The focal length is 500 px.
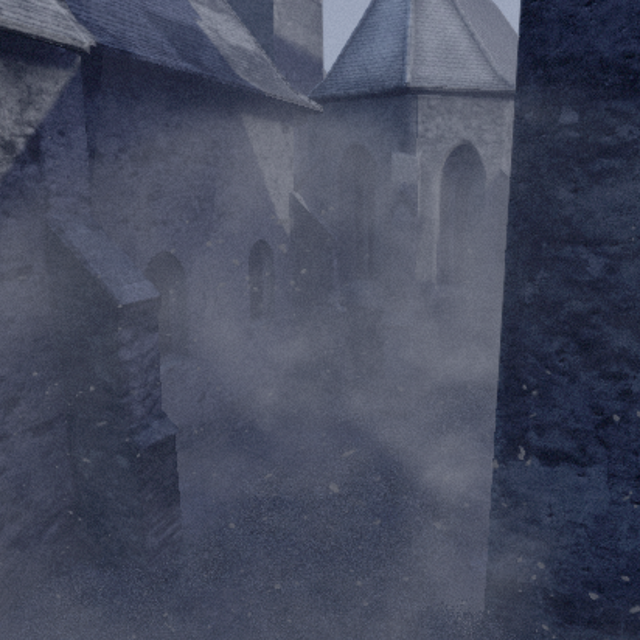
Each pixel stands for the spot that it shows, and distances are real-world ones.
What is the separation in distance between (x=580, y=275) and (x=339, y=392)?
29.9 feet

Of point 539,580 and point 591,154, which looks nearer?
point 591,154

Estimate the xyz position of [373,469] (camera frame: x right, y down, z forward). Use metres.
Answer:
(1.03, 2.66, 9.34)

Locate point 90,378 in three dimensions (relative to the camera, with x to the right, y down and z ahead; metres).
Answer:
(-2.93, 0.70, 6.96)

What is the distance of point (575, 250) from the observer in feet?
15.7

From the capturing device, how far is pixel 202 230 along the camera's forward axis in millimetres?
9720

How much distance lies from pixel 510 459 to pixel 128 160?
703cm

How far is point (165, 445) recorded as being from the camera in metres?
7.26

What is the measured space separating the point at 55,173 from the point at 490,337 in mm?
10221

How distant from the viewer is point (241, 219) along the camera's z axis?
35.1 feet

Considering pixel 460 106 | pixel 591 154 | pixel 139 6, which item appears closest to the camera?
pixel 591 154

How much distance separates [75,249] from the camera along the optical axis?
6.56m

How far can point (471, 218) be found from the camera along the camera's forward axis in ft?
39.9

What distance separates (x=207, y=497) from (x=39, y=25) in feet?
24.7

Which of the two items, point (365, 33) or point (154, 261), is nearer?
point (154, 261)

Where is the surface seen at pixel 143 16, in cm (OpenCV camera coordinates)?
(-302, -528, 839)

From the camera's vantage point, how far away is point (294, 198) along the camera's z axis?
478 inches

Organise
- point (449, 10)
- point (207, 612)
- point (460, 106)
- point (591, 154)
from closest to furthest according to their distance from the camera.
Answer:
1. point (591, 154)
2. point (207, 612)
3. point (460, 106)
4. point (449, 10)

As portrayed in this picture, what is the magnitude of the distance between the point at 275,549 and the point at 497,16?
1788 cm

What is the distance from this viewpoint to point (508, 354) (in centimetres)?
537

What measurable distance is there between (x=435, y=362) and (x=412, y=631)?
7.12 metres

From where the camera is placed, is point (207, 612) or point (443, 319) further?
point (443, 319)

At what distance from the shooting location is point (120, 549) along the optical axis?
296 inches
